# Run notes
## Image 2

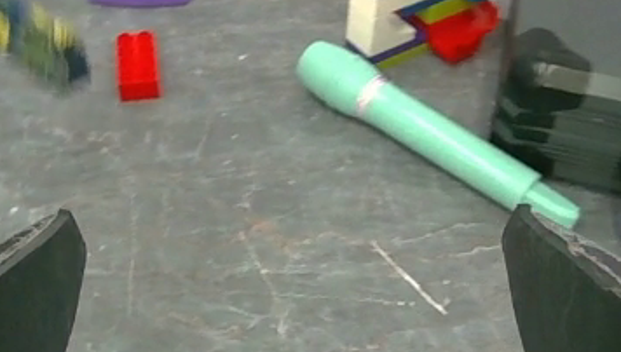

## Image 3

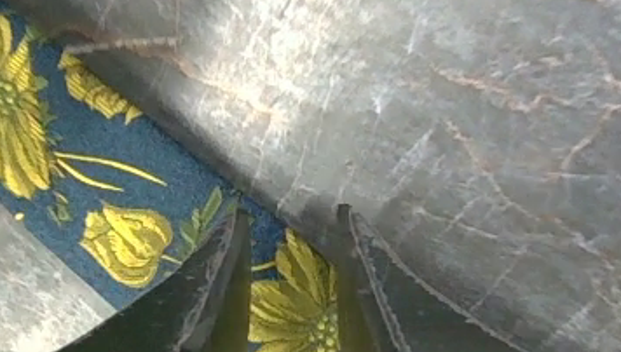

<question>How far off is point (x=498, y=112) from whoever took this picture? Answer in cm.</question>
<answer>15.4 cm</answer>
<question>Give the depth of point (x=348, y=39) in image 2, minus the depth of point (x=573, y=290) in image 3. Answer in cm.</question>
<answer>46.7 cm</answer>
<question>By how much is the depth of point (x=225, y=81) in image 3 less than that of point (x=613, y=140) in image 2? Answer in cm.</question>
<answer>33.5 cm</answer>
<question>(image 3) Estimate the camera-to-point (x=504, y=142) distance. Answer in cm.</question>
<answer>15.4 cm</answer>
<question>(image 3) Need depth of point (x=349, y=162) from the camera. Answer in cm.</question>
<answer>16.4 cm</answer>
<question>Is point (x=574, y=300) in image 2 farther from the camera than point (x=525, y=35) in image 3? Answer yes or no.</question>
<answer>no</answer>
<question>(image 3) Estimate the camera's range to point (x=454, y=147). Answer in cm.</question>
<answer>15.7 cm</answer>
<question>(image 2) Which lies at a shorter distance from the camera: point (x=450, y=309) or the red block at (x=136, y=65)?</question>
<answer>point (x=450, y=309)</answer>
